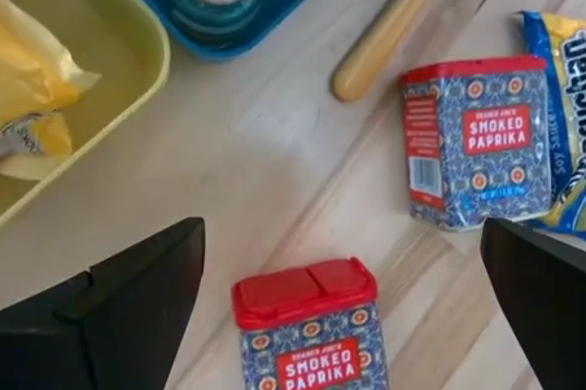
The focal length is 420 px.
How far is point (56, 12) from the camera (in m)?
0.187
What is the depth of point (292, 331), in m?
0.181
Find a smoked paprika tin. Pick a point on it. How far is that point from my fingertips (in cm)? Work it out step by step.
Where the fingertips would meet: pixel (347, 234), depth ≈ 11.0 cm
Smoked paprika tin: pixel (302, 307), depth ≈ 18.0 cm
Ahead = object depth − fingertip depth = 18.0 − 11.0 = 7.0 cm
Right of the fingertips ≈ -1.3 cm
Down from the fingertips ≈ 4.4 cm
Total distance = √(ahead² + right² + down²) = √(7.0² + (-1.3)² + 4.4²) = 8.4 cm
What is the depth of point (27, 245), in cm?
19.1
